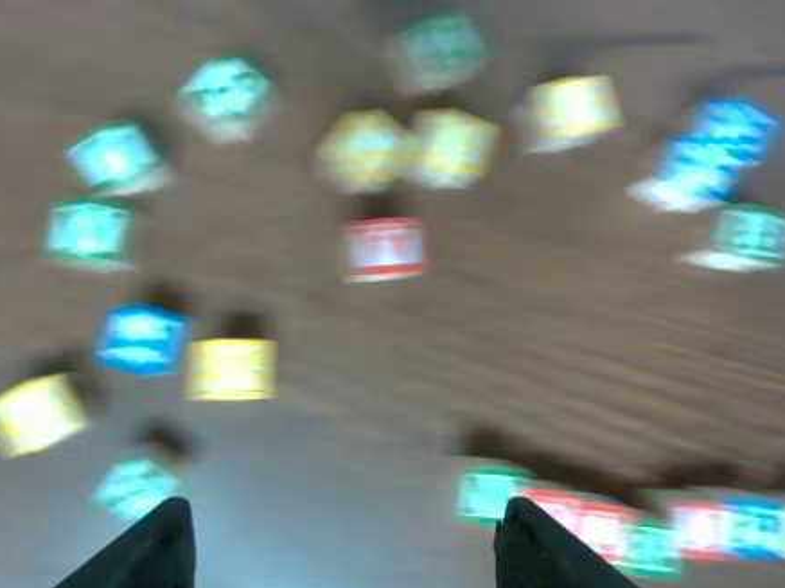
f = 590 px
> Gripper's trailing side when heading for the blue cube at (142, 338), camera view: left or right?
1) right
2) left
1)
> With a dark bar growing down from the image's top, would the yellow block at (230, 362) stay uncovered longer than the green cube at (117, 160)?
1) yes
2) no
1)
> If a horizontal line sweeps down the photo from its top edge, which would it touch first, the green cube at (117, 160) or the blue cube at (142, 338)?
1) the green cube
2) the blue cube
1)
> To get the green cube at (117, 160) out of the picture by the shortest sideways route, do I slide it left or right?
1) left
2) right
1)
